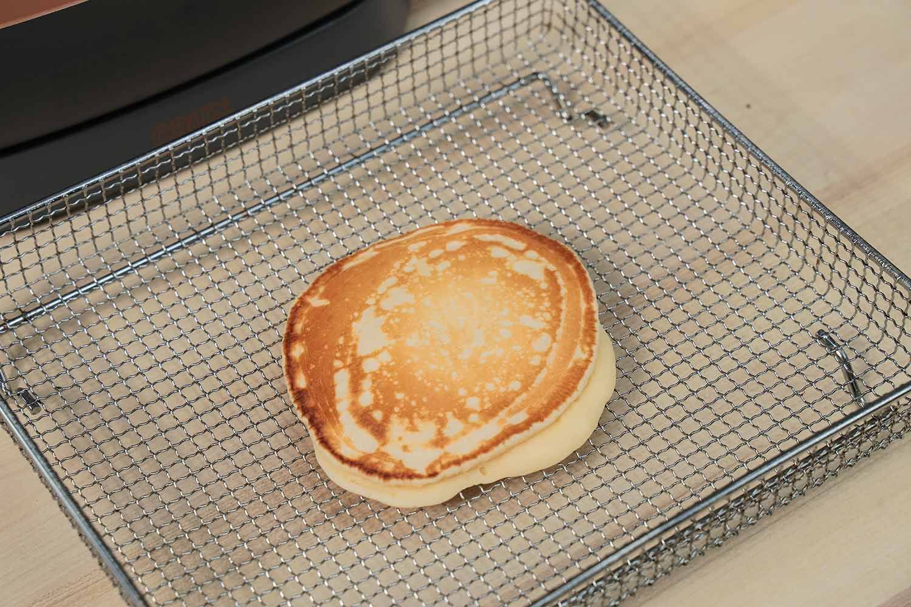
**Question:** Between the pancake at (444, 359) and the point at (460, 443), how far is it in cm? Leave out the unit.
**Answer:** 3.8

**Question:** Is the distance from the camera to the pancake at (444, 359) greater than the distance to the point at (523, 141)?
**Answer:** No.

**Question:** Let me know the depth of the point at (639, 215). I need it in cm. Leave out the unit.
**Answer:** 72.8

